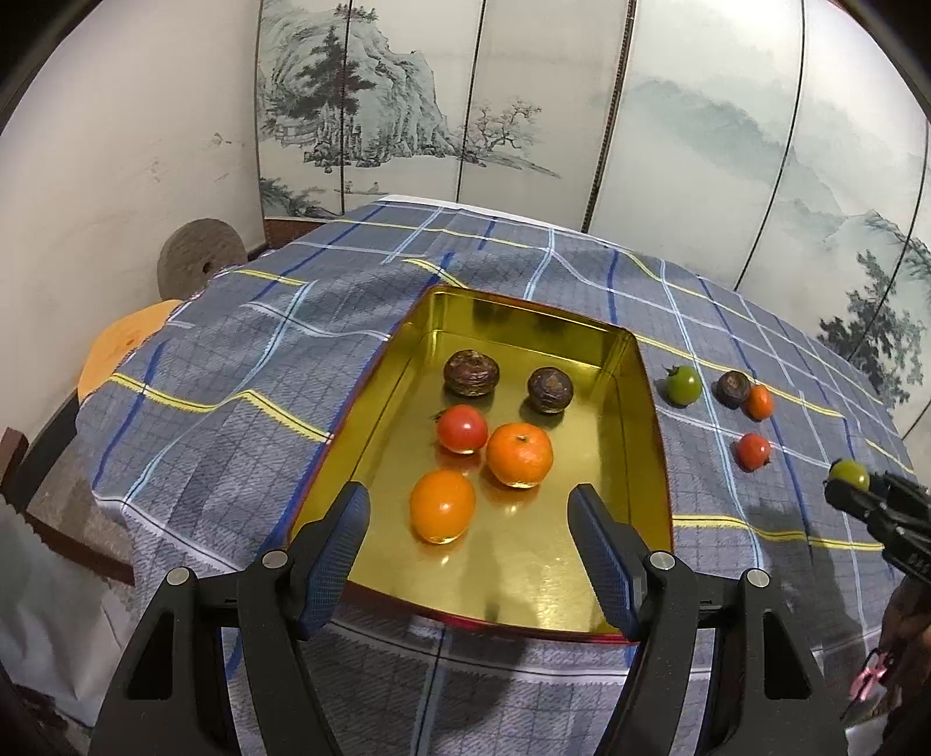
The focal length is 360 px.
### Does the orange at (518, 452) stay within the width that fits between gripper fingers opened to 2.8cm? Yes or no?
no

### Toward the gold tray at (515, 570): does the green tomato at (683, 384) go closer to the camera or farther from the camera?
closer

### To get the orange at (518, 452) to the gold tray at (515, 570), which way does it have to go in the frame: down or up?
down

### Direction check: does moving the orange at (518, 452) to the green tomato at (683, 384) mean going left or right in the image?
right

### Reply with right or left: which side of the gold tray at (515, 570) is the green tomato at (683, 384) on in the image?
right

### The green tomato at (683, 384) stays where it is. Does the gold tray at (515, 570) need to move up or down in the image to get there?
up

